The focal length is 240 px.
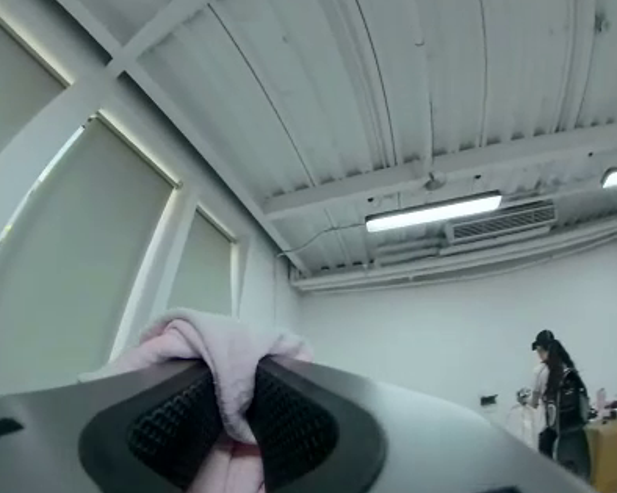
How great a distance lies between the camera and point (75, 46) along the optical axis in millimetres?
666

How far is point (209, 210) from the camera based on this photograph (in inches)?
73.61

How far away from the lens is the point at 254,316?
2.075 metres

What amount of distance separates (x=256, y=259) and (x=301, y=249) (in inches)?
30.88

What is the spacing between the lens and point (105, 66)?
2.875 feet

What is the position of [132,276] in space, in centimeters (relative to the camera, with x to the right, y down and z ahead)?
(-102.2, 18.6, 113.4)

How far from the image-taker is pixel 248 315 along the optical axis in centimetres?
198.4

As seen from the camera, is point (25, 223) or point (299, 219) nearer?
point (25, 223)

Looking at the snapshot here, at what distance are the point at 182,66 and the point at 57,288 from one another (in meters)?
1.484

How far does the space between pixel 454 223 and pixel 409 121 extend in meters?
1.261

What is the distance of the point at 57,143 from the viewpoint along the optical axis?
0.644 metres

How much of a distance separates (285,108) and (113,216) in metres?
1.321

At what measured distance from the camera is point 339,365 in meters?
2.750

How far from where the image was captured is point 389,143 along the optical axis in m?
1.754

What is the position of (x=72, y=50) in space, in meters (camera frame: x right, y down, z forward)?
(-1.230, -1.145, 0.655)

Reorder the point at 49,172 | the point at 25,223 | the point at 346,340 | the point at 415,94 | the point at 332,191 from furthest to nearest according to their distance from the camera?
the point at 346,340
the point at 332,191
the point at 415,94
the point at 49,172
the point at 25,223

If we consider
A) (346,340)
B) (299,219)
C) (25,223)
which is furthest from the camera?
(346,340)

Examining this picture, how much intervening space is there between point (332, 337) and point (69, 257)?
2.839 metres

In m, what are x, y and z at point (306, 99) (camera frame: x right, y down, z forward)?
(0.024, -0.965, 1.436)

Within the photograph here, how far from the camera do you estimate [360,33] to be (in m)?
1.086

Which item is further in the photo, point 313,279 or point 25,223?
point 313,279

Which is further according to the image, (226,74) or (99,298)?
(226,74)

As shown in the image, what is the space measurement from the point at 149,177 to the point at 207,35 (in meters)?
1.002
